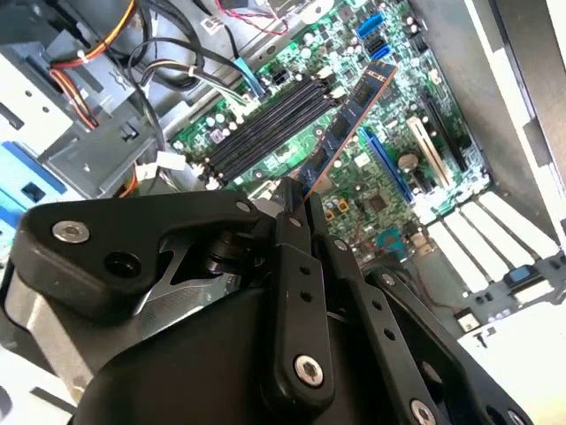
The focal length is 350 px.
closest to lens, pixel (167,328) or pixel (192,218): Pixel (167,328).
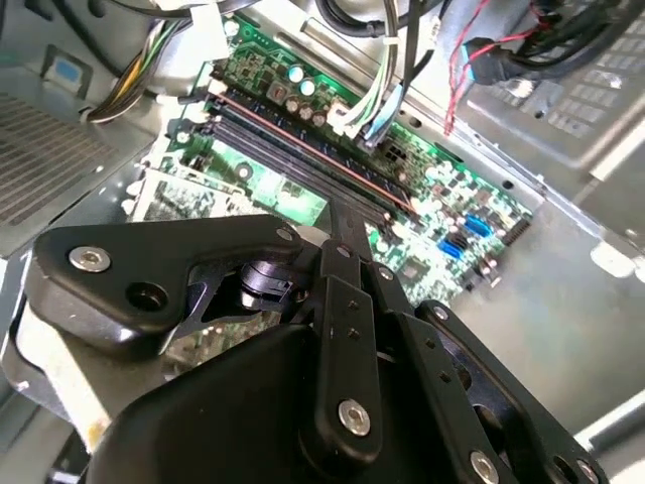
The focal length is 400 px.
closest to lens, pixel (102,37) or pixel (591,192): Pixel (591,192).
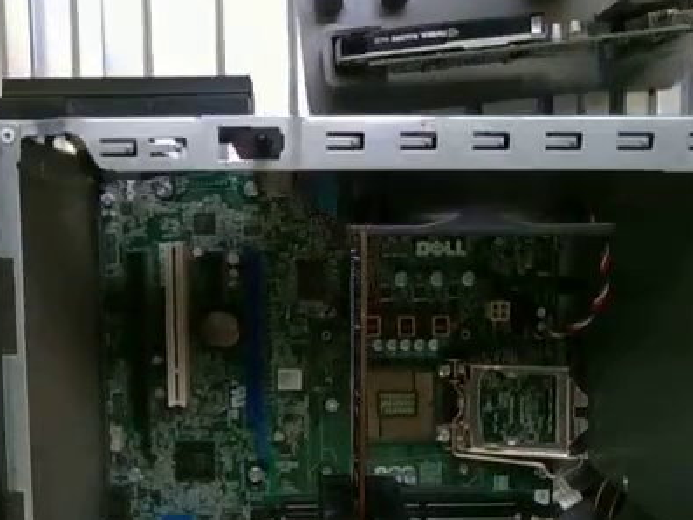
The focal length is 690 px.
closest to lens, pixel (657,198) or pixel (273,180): Pixel (657,198).
